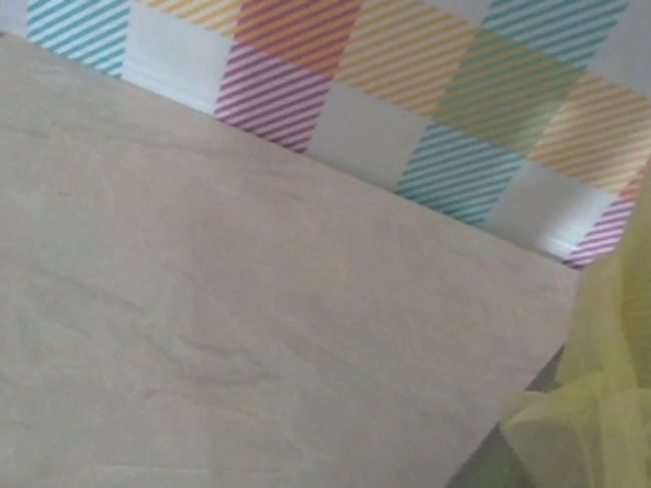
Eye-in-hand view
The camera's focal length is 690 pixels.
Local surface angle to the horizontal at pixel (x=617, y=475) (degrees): 69
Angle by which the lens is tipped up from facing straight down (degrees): 48
